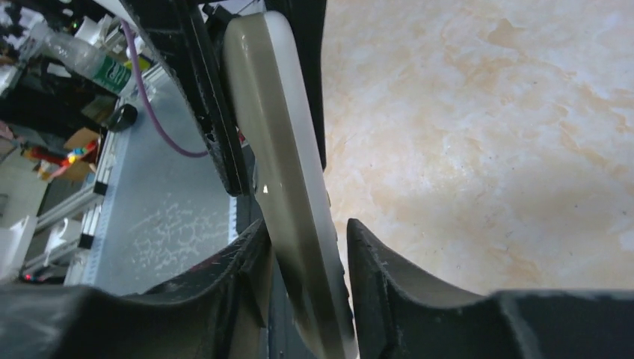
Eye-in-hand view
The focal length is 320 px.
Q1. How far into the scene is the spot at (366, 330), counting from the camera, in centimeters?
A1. About 8.7 centimeters

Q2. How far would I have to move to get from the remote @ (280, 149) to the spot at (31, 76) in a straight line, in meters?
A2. About 3.173 meters

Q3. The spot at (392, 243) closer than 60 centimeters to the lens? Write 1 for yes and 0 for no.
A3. 1

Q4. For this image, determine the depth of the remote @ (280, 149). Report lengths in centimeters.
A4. About 8.7 centimeters

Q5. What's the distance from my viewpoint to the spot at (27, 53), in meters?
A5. About 2.221 meters

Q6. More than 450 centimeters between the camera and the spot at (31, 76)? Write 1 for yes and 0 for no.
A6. 0

